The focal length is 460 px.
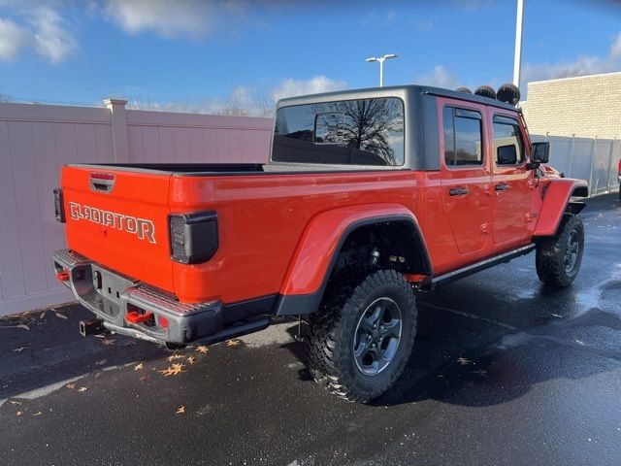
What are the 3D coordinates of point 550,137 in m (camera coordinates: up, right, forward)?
(2.84, 7.12, 13.65)

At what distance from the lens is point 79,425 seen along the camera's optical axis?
2.92 meters

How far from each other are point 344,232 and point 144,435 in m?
1.74

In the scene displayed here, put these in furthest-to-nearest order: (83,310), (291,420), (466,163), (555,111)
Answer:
(555,111), (83,310), (466,163), (291,420)

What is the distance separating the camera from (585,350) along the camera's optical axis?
3.92 m

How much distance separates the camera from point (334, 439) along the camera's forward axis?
9.04 feet

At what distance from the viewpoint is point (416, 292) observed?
549 cm

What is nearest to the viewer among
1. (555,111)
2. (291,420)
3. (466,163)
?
(291,420)

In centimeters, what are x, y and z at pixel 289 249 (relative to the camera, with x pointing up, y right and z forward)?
(-9, -12, 259)

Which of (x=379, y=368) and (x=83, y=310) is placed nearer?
(x=379, y=368)

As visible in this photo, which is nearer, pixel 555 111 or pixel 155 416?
pixel 155 416

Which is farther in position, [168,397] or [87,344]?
[87,344]

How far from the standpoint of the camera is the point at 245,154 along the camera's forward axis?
661 cm

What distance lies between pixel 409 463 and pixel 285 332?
79.5 inches

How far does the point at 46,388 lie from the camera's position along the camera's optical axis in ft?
11.1

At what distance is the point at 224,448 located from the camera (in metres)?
2.68

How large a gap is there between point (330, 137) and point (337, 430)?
7.83ft

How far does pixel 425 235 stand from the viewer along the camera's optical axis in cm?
341

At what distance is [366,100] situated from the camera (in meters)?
3.74

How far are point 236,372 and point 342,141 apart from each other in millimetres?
2087

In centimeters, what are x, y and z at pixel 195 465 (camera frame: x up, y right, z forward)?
(-128, -63, 253)

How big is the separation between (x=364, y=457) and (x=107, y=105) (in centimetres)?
458

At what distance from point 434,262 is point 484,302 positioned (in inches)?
79.8
